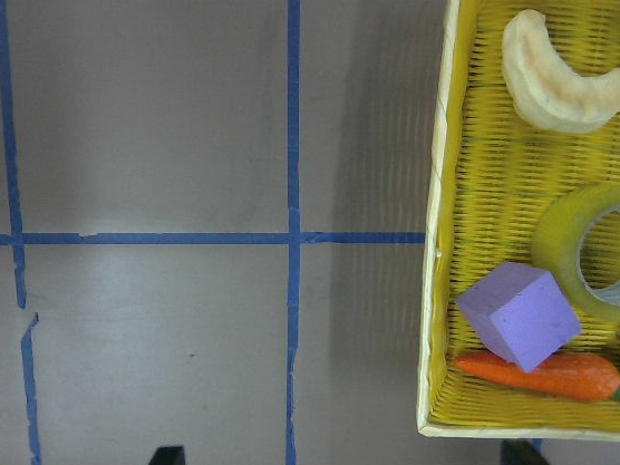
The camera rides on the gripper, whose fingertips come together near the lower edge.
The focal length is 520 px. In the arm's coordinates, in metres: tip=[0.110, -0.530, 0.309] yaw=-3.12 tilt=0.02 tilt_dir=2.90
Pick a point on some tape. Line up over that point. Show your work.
Tape: at (564, 225)
Where the gripper would land: (309, 295)
Gap right in the image ≈ 0.204 m
Gap up in the image ≈ 0.061 m
Image right, in the arm's axes = (cos(yaw), sin(yaw)) = (cos(-3.12), sin(-3.12)) = (-1.000, -0.022)
Image up, in the arm's axes = (-sin(yaw), cos(yaw)) = (0.022, -1.000)
Move = gap right × image right + gap up × image up = 0.204 × (-1.000, -0.022) + 0.061 × (0.022, -1.000) = (-0.203, -0.065) m
Target = tip + move = (0.110, -0.530) + (-0.203, -0.065) = (-0.093, -0.595) m
Length of the move = √((-0.203)² + (-0.065)²) = 0.213 m
Lined up already (within 0.02 m)? 0.213 ≥ 0.02, so no
